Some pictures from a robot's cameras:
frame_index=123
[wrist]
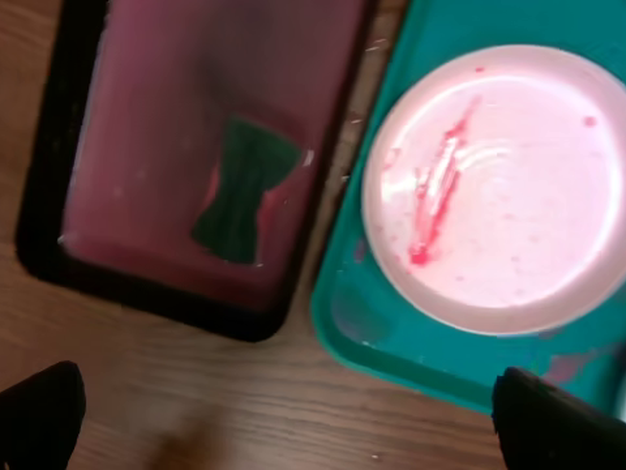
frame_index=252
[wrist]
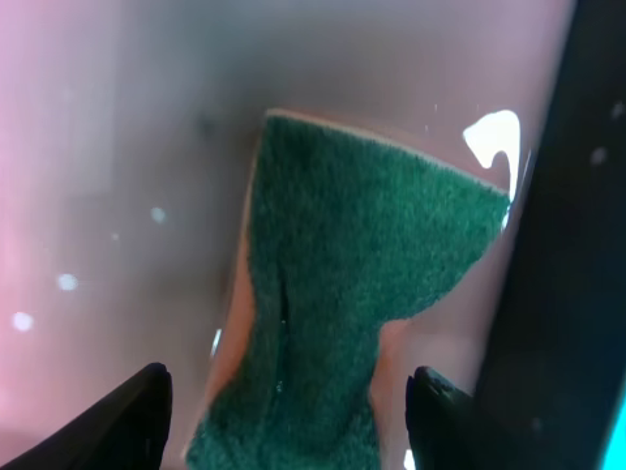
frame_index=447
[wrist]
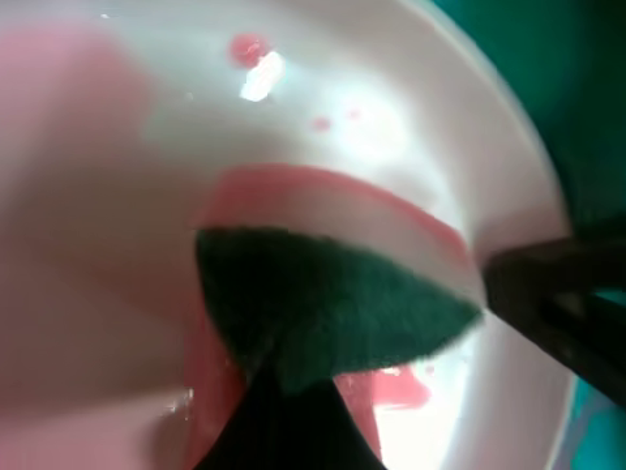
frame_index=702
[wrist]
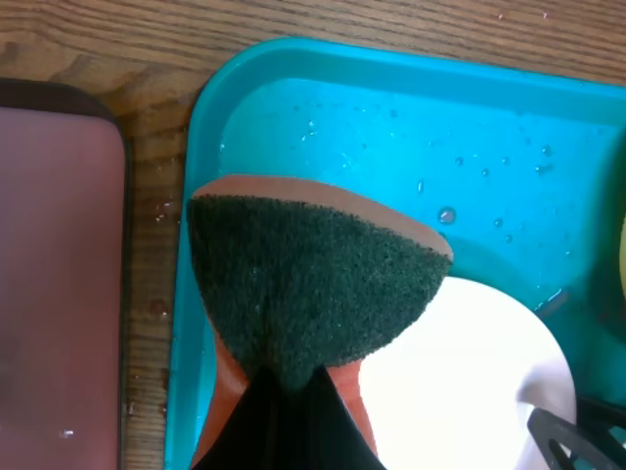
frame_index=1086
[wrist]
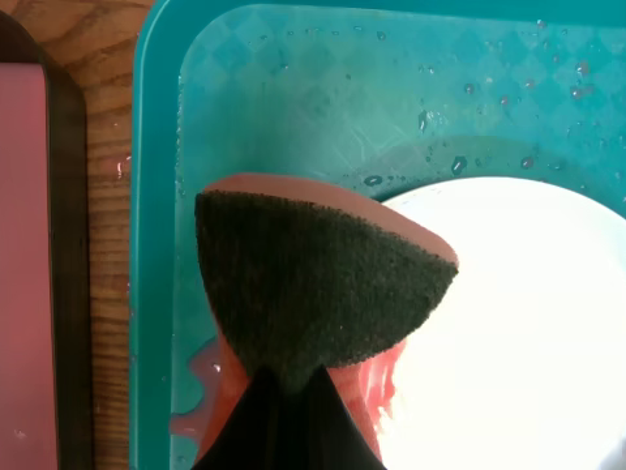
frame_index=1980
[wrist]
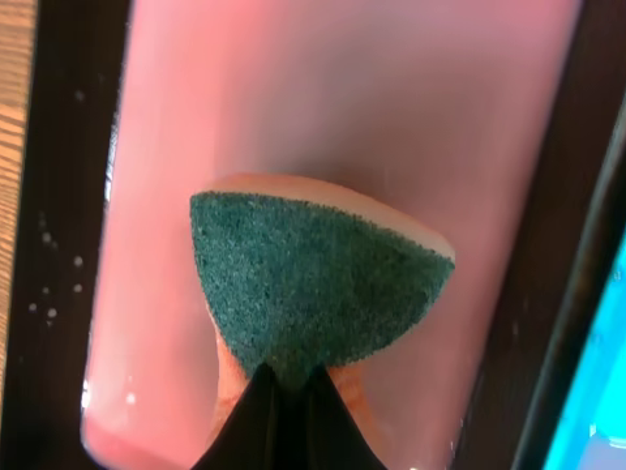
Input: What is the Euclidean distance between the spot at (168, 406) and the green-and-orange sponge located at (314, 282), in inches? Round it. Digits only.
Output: 6
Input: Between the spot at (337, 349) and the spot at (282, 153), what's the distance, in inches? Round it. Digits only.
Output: 4
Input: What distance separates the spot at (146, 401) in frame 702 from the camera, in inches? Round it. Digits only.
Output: 9
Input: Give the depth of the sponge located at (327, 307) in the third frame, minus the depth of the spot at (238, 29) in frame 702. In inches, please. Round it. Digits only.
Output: -4
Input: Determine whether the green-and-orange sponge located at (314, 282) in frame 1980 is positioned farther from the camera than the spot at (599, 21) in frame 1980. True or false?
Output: False.
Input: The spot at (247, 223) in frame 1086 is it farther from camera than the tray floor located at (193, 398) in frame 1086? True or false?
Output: False.
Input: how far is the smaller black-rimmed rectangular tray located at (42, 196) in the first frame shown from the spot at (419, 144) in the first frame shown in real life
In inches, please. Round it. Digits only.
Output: 10
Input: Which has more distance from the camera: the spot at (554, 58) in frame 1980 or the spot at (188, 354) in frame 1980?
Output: spot at (188, 354) in frame 1980
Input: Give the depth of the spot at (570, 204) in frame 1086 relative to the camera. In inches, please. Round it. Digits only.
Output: 7
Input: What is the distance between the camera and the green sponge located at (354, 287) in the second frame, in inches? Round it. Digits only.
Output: 3
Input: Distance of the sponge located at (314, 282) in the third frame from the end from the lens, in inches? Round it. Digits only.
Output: 3
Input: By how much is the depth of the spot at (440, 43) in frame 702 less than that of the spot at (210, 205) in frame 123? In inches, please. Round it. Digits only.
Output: 3
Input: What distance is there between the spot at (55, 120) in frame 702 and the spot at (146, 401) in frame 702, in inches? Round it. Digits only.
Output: 6
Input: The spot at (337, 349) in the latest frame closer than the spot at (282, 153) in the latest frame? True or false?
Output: True.
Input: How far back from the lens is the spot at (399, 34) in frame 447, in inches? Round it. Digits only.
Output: 4
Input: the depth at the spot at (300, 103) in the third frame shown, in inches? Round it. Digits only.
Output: 4
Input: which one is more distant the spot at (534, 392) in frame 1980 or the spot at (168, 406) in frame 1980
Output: spot at (168, 406) in frame 1980
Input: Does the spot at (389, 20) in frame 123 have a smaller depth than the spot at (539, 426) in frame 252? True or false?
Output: False.
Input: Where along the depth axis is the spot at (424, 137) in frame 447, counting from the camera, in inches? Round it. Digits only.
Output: 4
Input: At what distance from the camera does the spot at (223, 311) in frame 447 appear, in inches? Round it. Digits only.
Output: 4
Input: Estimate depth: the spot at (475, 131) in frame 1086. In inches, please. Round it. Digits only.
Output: 7
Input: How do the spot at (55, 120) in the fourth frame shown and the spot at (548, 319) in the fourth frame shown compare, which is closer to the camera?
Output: spot at (55, 120) in the fourth frame shown
